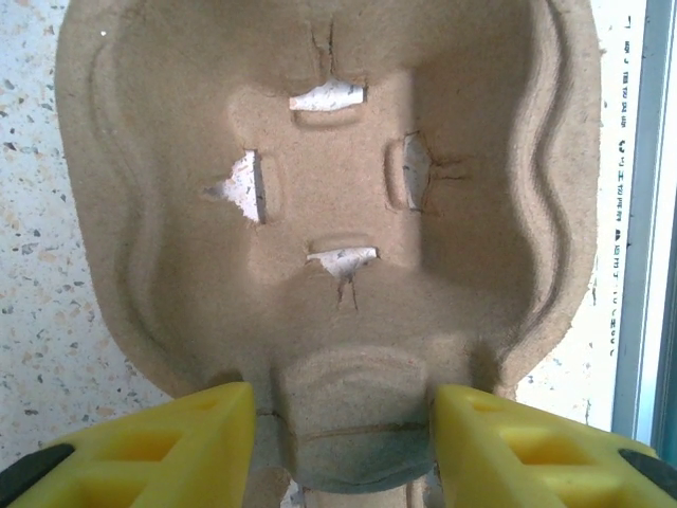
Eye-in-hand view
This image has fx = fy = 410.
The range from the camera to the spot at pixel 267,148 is 12.0 centimetres.
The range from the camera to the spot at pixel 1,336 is 13.0 centimetres.
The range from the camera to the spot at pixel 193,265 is 9.7 centimetres.
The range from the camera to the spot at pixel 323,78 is 11.2 centimetres.
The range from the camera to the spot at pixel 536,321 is 8.6 centimetres.
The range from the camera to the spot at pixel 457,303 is 10.4 centimetres.
